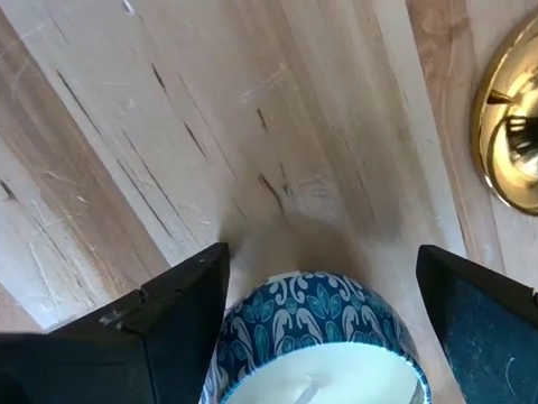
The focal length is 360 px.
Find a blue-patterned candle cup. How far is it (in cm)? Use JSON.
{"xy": [297, 354], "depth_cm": 8.7}
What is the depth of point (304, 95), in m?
0.095
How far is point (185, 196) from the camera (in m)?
0.100
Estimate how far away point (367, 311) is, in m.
0.091
